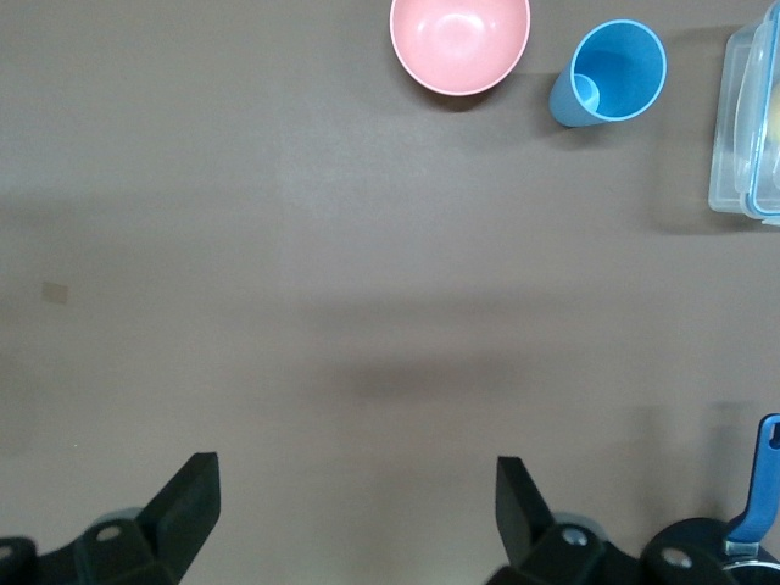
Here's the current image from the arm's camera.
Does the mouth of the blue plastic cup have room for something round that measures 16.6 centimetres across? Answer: No.
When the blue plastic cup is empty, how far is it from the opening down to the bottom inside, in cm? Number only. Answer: 10.1
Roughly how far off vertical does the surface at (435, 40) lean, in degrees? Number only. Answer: 79
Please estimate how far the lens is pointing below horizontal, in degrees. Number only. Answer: 81
